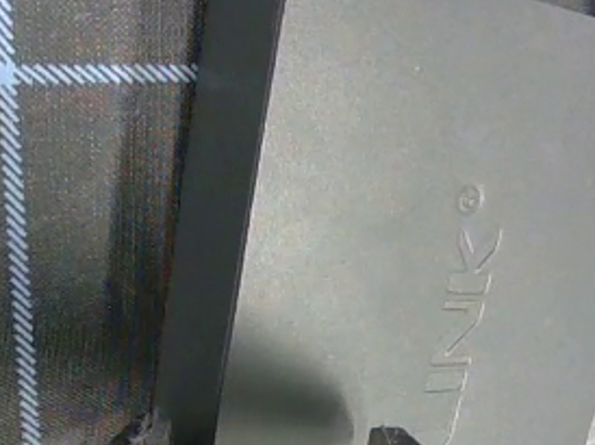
Input: From this vantage point, how far off is the point at 359,31 (cm)? Answer in JSON.
Output: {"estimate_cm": 13.6}
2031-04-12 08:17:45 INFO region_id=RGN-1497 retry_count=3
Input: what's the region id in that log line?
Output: the region id is RGN-1497.
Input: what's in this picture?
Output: a close-up of a flat grey case with raised lettering on top, next to some dark fabric with light striped lines.
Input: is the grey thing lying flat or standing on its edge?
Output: it looks like it's lying flat.
Input: Depth of the point near 437,311 from the viewer (cm)? Answer in JSON.
Output: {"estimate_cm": 15.6}
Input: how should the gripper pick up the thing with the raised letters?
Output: grip it firmly by opposite edges
Input: Quick one: depth of the point at 16,250 (cm)? Answer in JSON.
Output: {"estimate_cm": 13.9}
